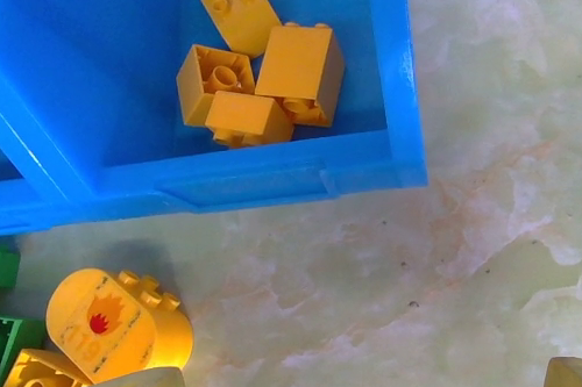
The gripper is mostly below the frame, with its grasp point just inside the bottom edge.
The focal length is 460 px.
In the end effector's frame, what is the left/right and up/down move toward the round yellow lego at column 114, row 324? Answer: Left 0.110 m, down 0.061 m.
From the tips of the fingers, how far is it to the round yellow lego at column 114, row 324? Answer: 0.156 m.
